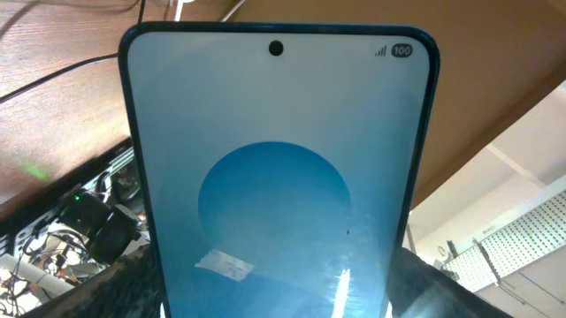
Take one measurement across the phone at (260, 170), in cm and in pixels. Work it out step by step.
Real size ≈ 7.6 cm
Edges: (141, 170), (416, 170)
Size in pixels = 416 − 141 = 275 px
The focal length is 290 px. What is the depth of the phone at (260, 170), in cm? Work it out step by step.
Depth = focal length × real size ÷ size in pixels = 290 × 7.6 ÷ 275 = 8.0 cm
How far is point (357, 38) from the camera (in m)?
0.067
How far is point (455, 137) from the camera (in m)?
0.815
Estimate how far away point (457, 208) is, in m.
2.694
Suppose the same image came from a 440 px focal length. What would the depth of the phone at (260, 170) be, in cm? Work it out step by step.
Depth = focal length × real size ÷ size in pixels = 440 × 7.6 ÷ 275 = 12.2 cm
